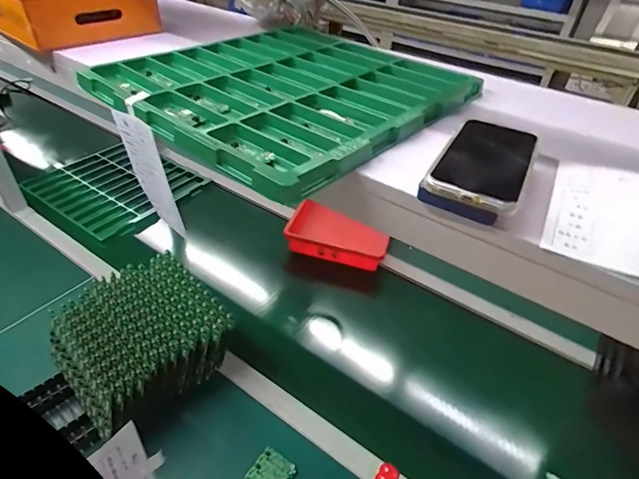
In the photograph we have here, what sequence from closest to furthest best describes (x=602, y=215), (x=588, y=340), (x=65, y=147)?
(x=602, y=215) < (x=588, y=340) < (x=65, y=147)

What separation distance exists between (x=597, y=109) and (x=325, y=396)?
0.621 metres

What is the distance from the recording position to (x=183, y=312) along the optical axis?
2.194 ft

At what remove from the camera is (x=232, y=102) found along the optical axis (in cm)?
52.4

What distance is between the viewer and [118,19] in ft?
2.128

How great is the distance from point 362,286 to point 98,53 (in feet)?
2.360

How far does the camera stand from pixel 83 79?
0.476 m

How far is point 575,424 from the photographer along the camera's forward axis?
75.4cm

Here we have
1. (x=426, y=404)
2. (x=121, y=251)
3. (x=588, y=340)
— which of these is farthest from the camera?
(x=426, y=404)

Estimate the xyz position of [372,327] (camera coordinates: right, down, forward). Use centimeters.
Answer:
(15.2, 25.3, 117.6)

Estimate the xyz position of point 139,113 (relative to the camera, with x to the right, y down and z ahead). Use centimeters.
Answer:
(-19.4, -13.6, 44.0)

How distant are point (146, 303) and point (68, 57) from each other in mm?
390

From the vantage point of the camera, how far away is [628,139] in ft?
1.818

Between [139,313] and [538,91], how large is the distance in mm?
720

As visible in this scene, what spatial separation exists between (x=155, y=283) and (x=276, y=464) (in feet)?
1.172

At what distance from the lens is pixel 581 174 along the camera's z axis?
39.6 centimetres

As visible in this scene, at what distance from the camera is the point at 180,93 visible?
1.580 ft

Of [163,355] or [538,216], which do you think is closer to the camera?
[538,216]

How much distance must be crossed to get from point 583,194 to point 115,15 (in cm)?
68.4

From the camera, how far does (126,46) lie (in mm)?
649

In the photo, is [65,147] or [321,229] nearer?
[321,229]

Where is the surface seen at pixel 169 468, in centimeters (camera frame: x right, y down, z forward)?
(-24.1, 36.8, 65.4)

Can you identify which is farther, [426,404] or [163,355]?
[426,404]
